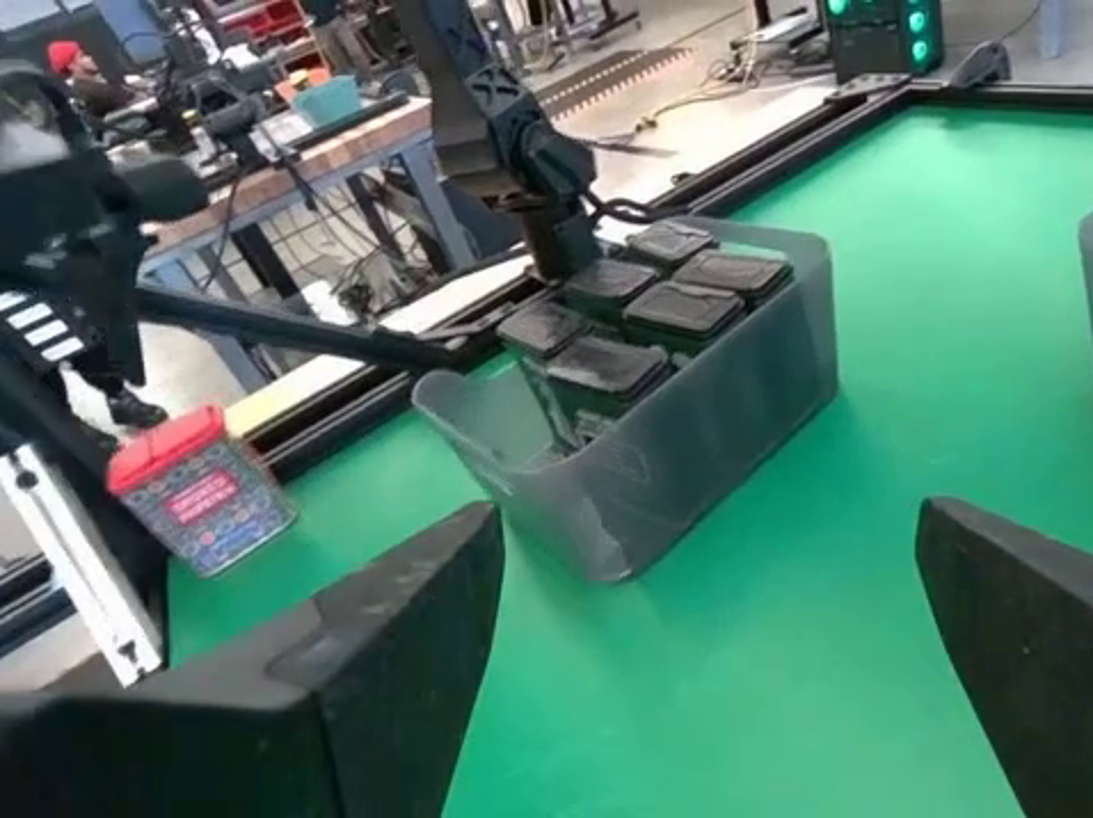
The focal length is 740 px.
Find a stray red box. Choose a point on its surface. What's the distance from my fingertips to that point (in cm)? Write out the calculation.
Where the fingertips would meet: pixel (730, 533), depth ≈ 10.9 cm
Stray red box: pixel (190, 483), depth ≈ 42.4 cm
Forward = object depth − fingertip depth = 42.4 − 10.9 = 31.5 cm
Right of the fingertips ≈ -28.0 cm
Down from the fingertips ≈ 2.5 cm
Straight-line distance = √(forward² + right² + down²) = √(31.5² + (-28.0)² + 2.5²) = 42.2 cm
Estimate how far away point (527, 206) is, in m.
0.55
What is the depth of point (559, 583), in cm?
35.2
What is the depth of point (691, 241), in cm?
40.5
